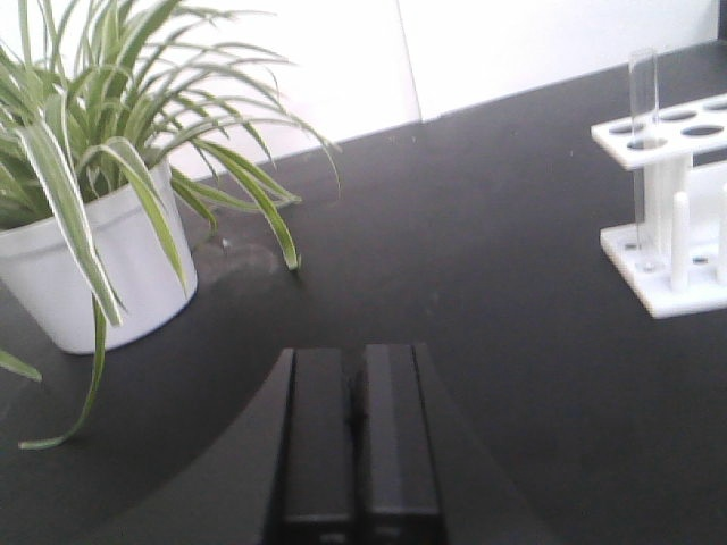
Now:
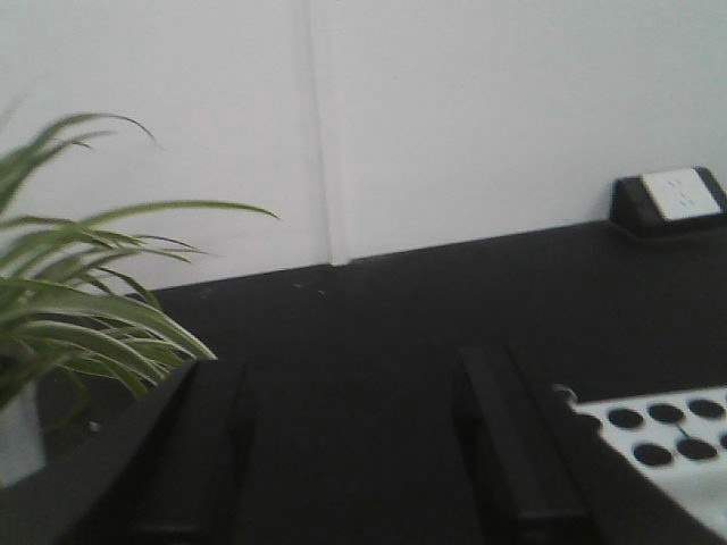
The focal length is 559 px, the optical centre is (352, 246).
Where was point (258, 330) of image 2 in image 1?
[356, 170]
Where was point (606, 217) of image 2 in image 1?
[715, 35]
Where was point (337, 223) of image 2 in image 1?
[424, 76]
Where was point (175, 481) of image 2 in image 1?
on the gripper
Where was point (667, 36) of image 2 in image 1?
out of view
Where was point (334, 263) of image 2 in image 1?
[424, 119]
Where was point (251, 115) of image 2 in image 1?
out of view
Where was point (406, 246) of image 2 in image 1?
[496, 95]
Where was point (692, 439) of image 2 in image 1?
out of view
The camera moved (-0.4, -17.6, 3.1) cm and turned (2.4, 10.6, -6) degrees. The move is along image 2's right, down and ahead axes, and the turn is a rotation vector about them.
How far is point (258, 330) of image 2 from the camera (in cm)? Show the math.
Same point in image 1: (356, 170)
Lens distortion: small
With the camera's turn undone = (356, 170) rotated by (-2.4, -10.6, 6) degrees = (259, 188)
Disparity in y = 188 − 330 = -142 px
Pixels from centre = 188 − 246 = -58 px
Depth = (focal length × move down − pixels from centre × move ahead) ÷ disparity = (559 × (-17.6) − (-58) × 3.1) ÷ (-142) = (-9838.4 − (-179.8)) ÷ (-142) = -9658.6 ÷ (-142) = 68.0 cm
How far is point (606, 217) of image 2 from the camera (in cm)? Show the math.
Same point in image 1: (715, 35)
Lens distortion: small
With the camera's turn undone = (715, 35) rotated by (-2.4, -10.6, 6) degrees = (595, 110)
Disparity in y = 110 − 217 = -107 px
Pixels from centre = 110 − 246 = -136 px
Depth = (focal length × move down − pixels from centre × move ahead) ÷ disparity = (559 × (-17.6) − (-136) × 3.1) ÷ (-107) = (-9838.4 − (-421.6)) ÷ (-107) = -9416.8 ÷ (-107) = 88.0 cm
